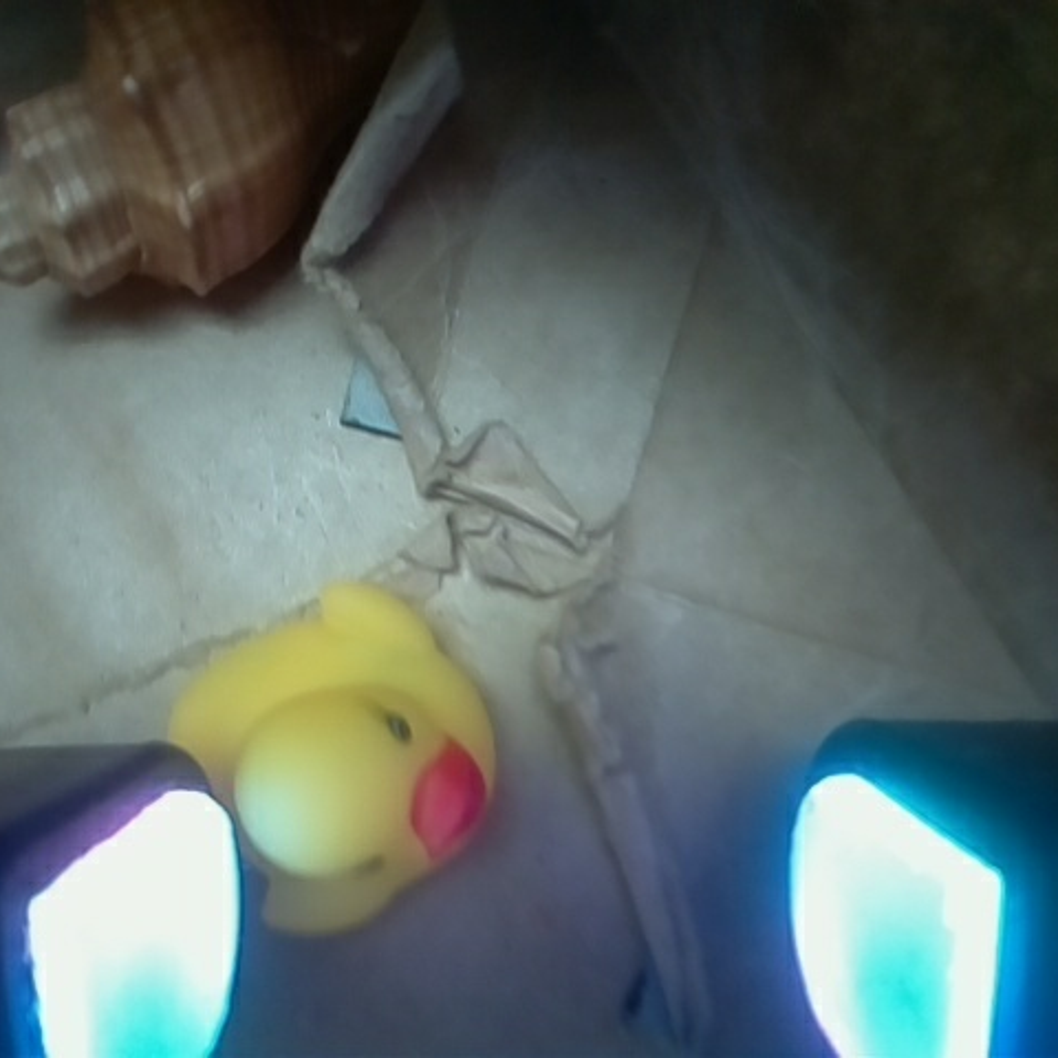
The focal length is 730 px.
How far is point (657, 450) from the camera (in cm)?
9.2
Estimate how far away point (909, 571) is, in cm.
8.9
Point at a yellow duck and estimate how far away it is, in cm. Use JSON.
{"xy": [333, 728], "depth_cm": 6.5}
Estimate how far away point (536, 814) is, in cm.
8.6
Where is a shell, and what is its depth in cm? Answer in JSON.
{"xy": [166, 166], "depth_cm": 7.4}
